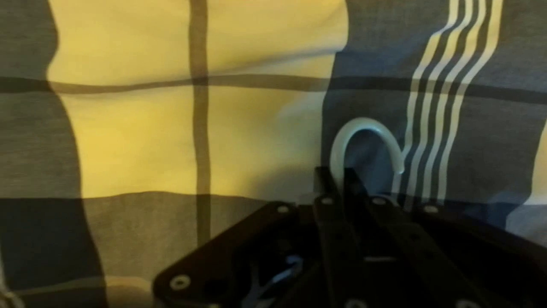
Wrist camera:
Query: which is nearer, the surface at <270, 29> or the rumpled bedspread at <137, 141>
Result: surface at <270, 29>
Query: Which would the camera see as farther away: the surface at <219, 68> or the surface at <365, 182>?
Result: surface at <365, 182>
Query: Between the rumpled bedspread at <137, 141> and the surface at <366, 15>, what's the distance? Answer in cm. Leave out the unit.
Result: 15.4
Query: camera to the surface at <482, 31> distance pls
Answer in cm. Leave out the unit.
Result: 18.8
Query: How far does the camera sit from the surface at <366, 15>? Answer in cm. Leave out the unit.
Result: 17.2
